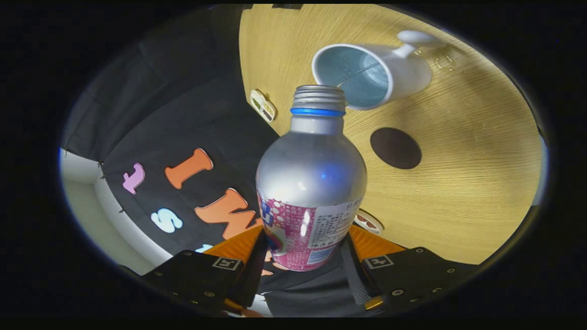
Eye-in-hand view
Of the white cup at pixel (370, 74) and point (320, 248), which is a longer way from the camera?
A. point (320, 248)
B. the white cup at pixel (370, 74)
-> B. the white cup at pixel (370, 74)
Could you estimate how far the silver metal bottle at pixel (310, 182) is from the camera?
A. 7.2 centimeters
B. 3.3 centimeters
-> A. 7.2 centimeters
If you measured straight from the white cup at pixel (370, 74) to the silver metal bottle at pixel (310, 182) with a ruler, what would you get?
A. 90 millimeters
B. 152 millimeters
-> B. 152 millimeters
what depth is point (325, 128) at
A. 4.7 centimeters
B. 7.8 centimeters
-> B. 7.8 centimeters
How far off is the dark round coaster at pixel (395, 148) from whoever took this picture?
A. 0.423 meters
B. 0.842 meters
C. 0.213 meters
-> C. 0.213 meters
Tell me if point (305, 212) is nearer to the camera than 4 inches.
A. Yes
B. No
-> A. Yes
